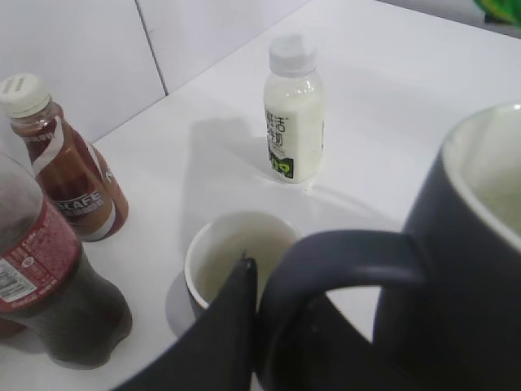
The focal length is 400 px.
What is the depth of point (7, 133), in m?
0.398
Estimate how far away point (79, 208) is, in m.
0.346
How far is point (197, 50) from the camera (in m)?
0.540
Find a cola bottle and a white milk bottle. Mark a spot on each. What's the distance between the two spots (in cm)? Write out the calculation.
Cola bottle: pixel (49, 294), depth: about 22.6 cm
White milk bottle: pixel (293, 122), depth: about 35.0 cm
Offset in the image plane: about 18.6 cm
Depth offset = 35.0 - 22.6 = 12.4 cm
Distance = sqrt(offset in the image plane^2 + depth offset^2) = sqrt(18.6^2 + 12.4^2) = 22.4 cm
